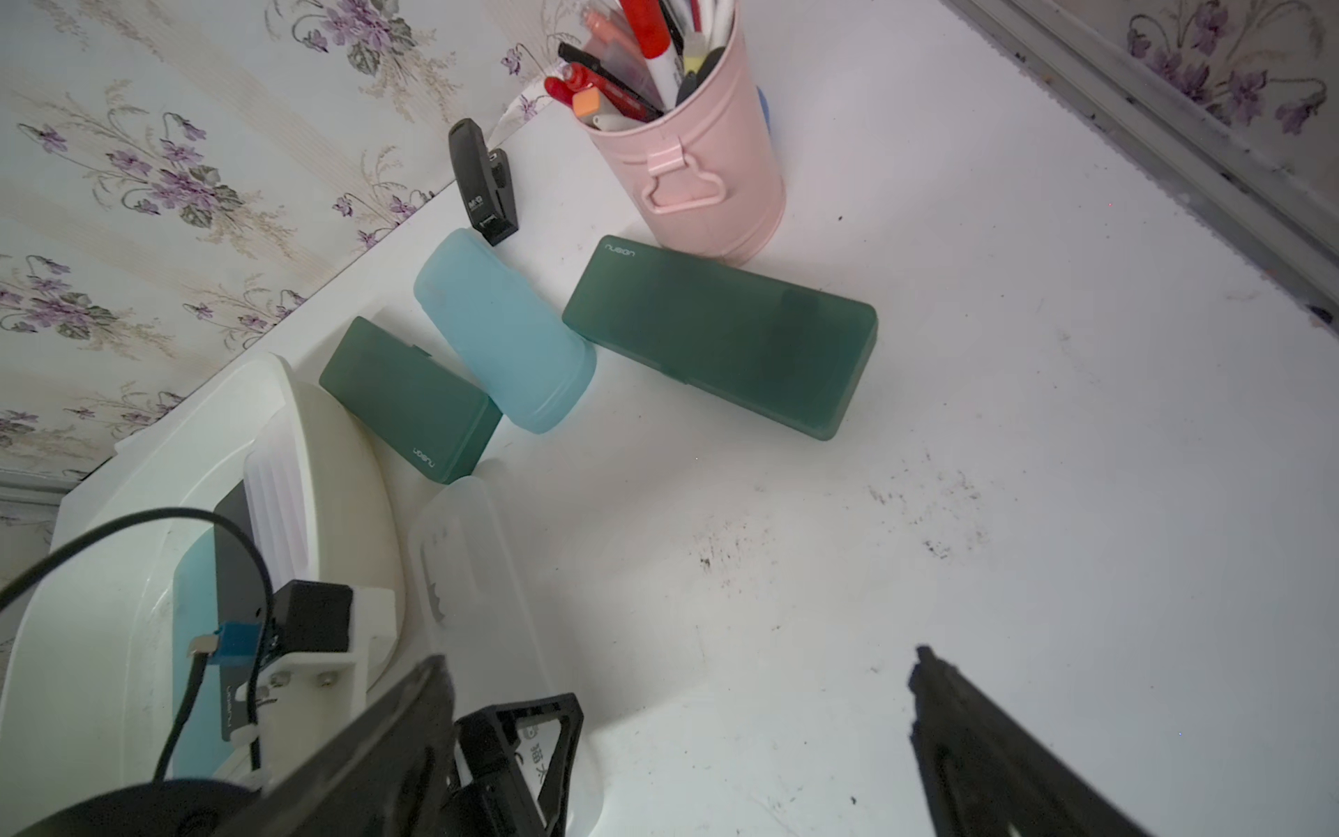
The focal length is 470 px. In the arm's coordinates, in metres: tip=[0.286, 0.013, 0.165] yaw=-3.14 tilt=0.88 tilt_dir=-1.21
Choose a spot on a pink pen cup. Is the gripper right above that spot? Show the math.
Pink pen cup: at (694, 167)
Where the gripper would land: (796, 635)
Gap right in the picture ≈ -0.022 m
Gap up in the picture ≈ 0.207 m
Picture right, in the arm's axes = (cos(yaw), sin(yaw)) = (cos(-3.14), sin(-3.14)) = (-1.000, -0.002)
Picture up, in the arm's axes = (-sin(yaw), cos(yaw)) = (0.002, -1.000)
Move = gap right × picture right + gap up × picture up = -0.022 × (-1.000, -0.002) + 0.207 × (0.002, -1.000) = (0.022, -0.207) m
New position = tip + move = (0.286, 0.013) + (0.022, -0.207) = (0.308, -0.194) m
Distance to move = √(0.022² + (-0.207)²) = 0.208 m
Lined up (within 0.02 m)? 0.208 ≥ 0.02, so no
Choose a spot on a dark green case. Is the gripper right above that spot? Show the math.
Dark green case: at (764, 341)
Where the gripper would land: (796, 635)
Gap right in the picture ≈ -0.003 m
Gap up in the picture ≈ 0.141 m
Picture right, in the arm's axes = (cos(yaw), sin(yaw)) = (cos(-3.14), sin(-3.14)) = (-1.000, -0.002)
Picture up, in the arm's axes = (-sin(yaw), cos(yaw)) = (0.002, -1.000)
Move = gap right × picture right + gap up × picture up = -0.003 × (-1.000, -0.002) + 0.141 × (0.002, -1.000) = (0.003, -0.141) m
New position = tip + move = (0.286, 0.013) + (0.003, -0.141) = (0.289, -0.128) m
Distance to move = √(0.003² + (-0.141)²) = 0.141 m
Lined up (within 0.02 m)? 0.141 ≥ 0.02, so no
